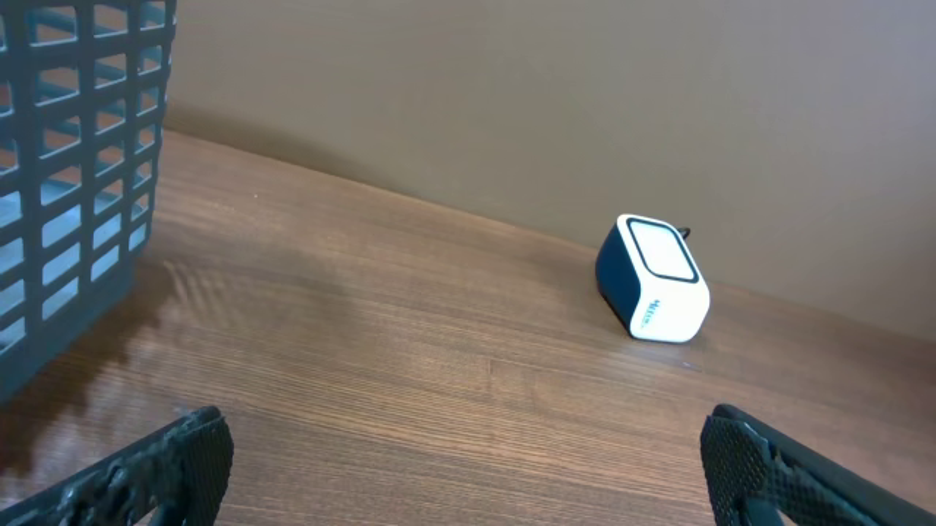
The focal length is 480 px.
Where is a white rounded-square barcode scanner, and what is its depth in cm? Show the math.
Position in the image: (651, 284)
Opposite edges: (615, 226), (690, 337)
Size in pixels = sqrt((690 - 615)^2 + (337 - 226)^2) = 134 px
Actual size: about 14.0 cm
Depth = focal length * actual size / size in pixels = 480 * 14.0 / 134 = 50.1 cm
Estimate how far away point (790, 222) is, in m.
0.638
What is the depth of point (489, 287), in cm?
48.7
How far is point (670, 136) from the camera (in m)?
0.581
